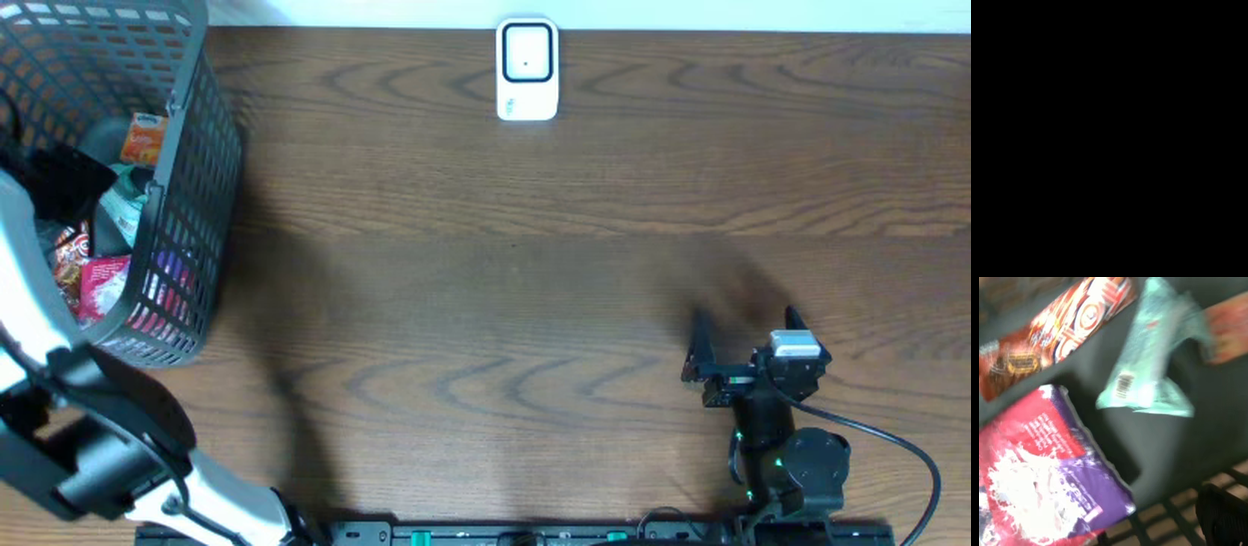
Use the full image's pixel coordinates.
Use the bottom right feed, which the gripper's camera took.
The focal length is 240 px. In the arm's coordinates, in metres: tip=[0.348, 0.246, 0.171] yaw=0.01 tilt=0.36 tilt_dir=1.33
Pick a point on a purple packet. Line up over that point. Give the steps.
Purple packet: at (1035, 465)
Spot straight below the gripper: (1067, 442)
Gap right in the image ≈ -0.025 m
Gap up in the image ≈ -0.017 m
Image right, in the arm's axes = (cos(yaw), sin(yaw)) = (cos(0.01), sin(0.01)) = (1.000, 0.010)
Image up, in the arm's axes = (-sin(yaw), cos(yaw)) = (-0.010, 1.000)
Move = gap right · image right + gap up · image up = -0.025 · (1.000, 0.010) + (-0.017) · (-0.010, 1.000) = (-0.025, -0.017) m
New position = tip + move = (0.348, 0.246) + (-0.025, -0.017) = (0.323, 0.229) m
Distance to move = √((-0.025)² + (-0.017)²) = 0.030 m
Already lined up (within 0.02 m)? 0.030 ≥ 0.02, so no
